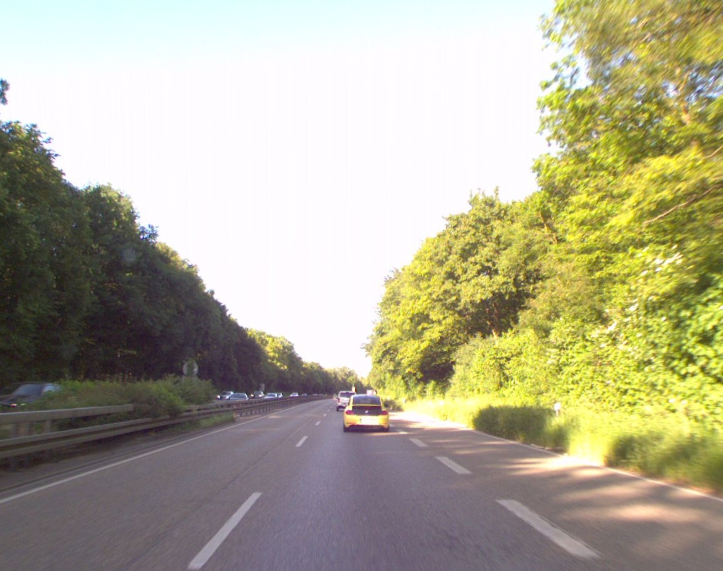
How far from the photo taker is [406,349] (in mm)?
52808

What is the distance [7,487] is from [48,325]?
145 feet

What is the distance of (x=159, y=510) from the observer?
7421 millimetres

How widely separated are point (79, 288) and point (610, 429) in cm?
4221

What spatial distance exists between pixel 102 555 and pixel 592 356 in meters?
20.8

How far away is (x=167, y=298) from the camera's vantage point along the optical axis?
200 ft

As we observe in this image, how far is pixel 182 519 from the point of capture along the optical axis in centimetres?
694

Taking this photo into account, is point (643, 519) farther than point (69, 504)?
No

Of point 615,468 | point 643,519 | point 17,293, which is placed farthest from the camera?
point 17,293

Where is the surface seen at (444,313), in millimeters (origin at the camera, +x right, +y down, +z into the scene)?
(6583, 2381, 49637)

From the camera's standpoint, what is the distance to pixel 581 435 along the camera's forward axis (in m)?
14.8

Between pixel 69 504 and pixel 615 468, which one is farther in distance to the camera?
pixel 615 468

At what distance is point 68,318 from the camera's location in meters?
49.0

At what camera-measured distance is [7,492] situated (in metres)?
8.66

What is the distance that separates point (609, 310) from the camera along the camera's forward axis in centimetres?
2422

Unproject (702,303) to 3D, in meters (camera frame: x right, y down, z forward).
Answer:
(8.27, 0.52, 15.36)

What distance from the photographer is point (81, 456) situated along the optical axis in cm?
1290

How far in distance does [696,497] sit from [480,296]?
36026 mm

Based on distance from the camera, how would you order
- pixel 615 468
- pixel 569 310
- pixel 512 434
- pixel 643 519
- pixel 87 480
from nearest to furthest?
pixel 643 519 < pixel 87 480 < pixel 615 468 < pixel 512 434 < pixel 569 310

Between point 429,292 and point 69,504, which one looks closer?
point 69,504

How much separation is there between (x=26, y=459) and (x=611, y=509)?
1022 cm

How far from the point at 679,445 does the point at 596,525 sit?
15.6ft

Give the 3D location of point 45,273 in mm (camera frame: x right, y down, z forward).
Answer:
(-21106, -654, 40562)
